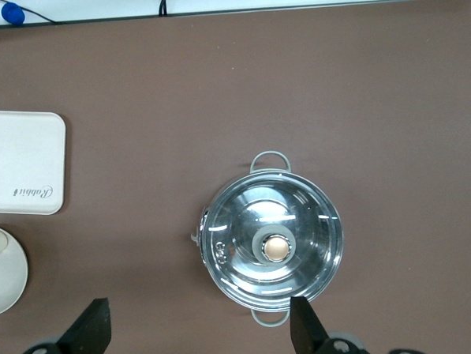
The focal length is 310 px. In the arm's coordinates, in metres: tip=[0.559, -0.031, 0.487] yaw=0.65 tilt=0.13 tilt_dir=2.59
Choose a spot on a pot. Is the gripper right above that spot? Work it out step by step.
Pot: pixel (268, 239)
Going straight down, the gripper lands at: (223, 222)
Error right in the image ≈ 0.074 m
Error up in the image ≈ -0.018 m
Image right, in the arm's axes = (cos(yaw), sin(yaw)) = (cos(0.65), sin(0.65)) = (0.796, 0.605)
Image up, in the arm's axes = (-sin(yaw), cos(yaw)) = (-0.605, 0.796)
Move = error right · image right + error up · image up = 0.074 · (0.796, 0.605) + (-0.018) · (-0.605, 0.796) = (0.070, 0.030) m
New position = tip + move = (0.559, -0.031) + (0.070, 0.030) = (0.629, -0.001) m
Distance to move = √(0.070² + 0.030²) = 0.076 m
Lined up (within 0.02 m)? 0.076 ≥ 0.02, so no
